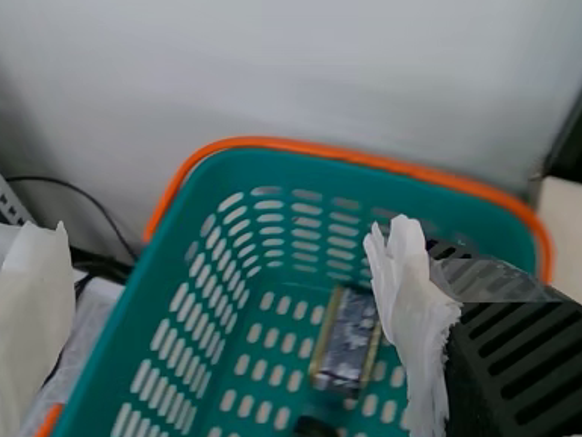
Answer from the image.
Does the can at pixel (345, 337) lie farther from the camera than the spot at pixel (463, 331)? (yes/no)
Yes.
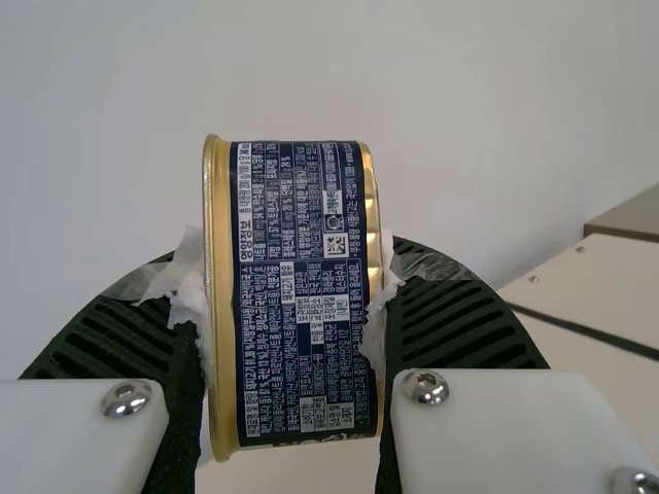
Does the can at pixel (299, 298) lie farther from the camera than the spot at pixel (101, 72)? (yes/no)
No.
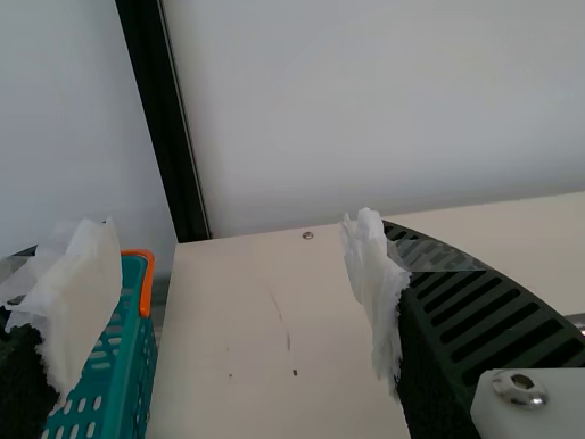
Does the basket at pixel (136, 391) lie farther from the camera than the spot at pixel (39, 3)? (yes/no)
No.
